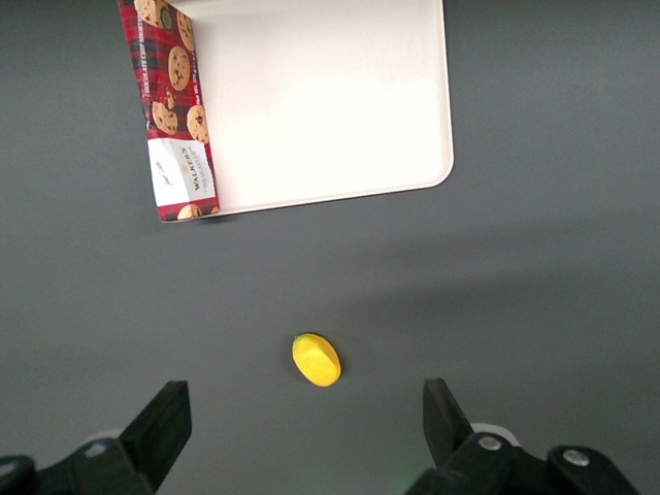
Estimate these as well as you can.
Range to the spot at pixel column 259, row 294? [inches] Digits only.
22.4
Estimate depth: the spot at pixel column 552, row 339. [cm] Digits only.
57.6
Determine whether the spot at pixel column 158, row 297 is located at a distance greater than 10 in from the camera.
yes
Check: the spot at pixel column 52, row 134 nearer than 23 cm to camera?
no
